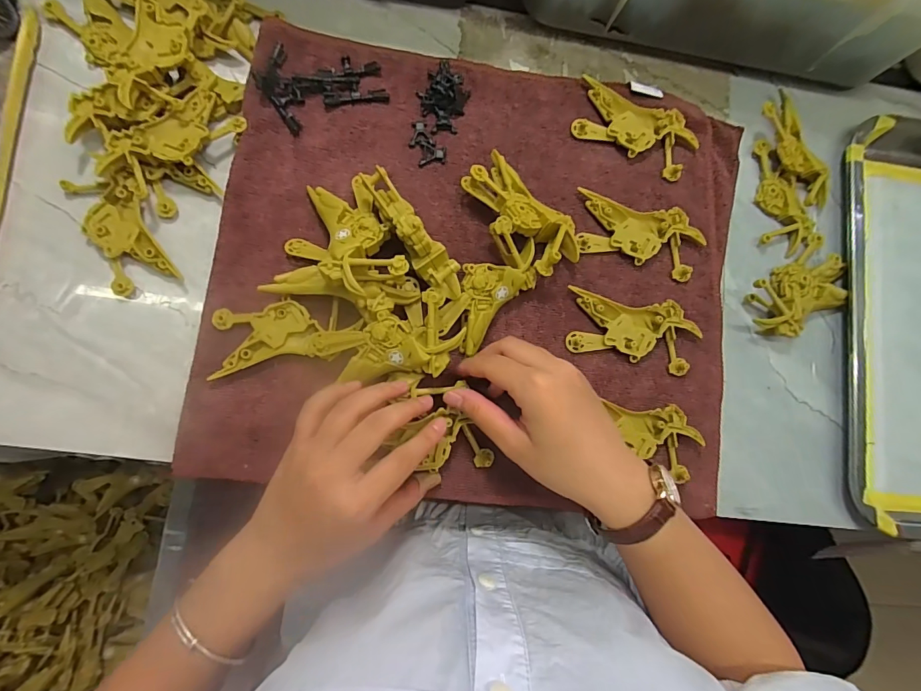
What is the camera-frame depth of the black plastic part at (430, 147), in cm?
32.9
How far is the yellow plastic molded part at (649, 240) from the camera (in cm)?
33.9
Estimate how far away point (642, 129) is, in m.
0.344
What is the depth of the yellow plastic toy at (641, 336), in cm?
33.0
